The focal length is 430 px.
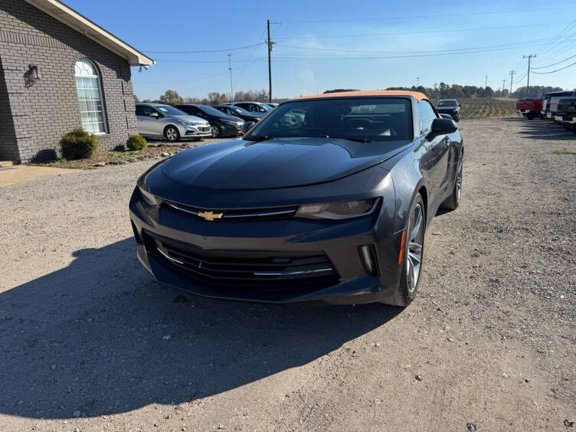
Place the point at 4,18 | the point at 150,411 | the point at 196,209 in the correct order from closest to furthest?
the point at 150,411, the point at 196,209, the point at 4,18

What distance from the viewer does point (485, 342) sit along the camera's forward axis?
8.63ft

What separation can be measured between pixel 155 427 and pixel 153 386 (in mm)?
314

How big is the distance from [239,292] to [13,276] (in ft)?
8.06

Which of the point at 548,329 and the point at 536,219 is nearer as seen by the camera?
the point at 548,329

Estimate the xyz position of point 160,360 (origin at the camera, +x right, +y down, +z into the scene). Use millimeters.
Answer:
(-748, 848, 2530)

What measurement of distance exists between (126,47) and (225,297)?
41.9 feet

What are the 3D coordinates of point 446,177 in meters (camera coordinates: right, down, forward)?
(1.71, -0.42, 4.60)

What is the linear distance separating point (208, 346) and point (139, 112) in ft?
50.8

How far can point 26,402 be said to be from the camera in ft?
7.21

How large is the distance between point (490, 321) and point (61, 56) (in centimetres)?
1244

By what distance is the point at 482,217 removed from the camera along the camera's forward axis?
17.5 feet

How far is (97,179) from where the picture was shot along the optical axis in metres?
8.70

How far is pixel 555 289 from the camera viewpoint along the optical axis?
326cm

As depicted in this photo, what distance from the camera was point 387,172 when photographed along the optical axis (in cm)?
264

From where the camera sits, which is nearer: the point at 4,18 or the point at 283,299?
the point at 283,299

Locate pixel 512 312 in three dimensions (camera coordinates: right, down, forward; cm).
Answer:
(156, 67, 295)

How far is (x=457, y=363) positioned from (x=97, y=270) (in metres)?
3.06

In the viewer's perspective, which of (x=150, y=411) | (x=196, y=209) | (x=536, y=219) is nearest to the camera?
(x=150, y=411)

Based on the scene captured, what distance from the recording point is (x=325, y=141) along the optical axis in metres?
3.46

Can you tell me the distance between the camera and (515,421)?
6.49 feet

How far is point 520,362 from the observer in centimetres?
241
